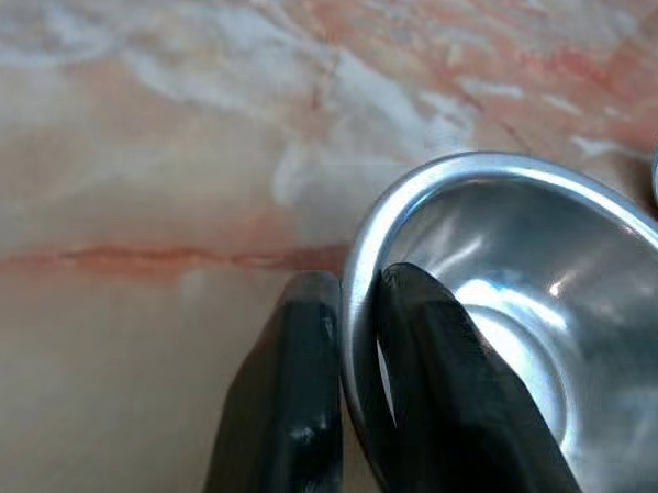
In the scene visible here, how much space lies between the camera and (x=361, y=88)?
0.680 ft

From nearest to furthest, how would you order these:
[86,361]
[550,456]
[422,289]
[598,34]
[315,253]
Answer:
[550,456] → [422,289] → [86,361] → [315,253] → [598,34]

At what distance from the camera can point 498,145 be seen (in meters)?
0.209

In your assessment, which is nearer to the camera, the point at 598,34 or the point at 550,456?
the point at 550,456

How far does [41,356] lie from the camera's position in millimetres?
116

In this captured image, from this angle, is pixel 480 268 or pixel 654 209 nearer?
pixel 480 268

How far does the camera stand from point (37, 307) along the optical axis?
0.123 meters

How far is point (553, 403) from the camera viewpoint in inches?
5.43

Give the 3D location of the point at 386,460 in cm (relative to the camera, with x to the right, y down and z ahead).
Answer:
(1.0, 3.7, 7.6)

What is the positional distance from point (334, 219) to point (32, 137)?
0.109 m

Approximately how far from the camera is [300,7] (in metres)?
0.231

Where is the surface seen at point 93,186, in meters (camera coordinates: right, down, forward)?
(-0.079, -0.020, 0.148)

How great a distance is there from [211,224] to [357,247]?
67 mm

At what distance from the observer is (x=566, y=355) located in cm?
14.3

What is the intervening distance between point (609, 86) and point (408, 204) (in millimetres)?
228

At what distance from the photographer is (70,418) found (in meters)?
0.109

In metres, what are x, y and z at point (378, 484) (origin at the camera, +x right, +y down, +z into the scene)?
(0.008, 0.041, 0.076)

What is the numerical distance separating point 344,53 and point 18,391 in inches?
7.49

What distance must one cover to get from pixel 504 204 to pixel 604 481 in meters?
0.082

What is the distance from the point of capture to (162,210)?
0.489 ft

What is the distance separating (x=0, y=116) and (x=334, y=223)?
0.124 meters

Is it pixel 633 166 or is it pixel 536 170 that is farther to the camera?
pixel 633 166

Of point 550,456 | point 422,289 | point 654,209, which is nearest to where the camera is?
point 550,456
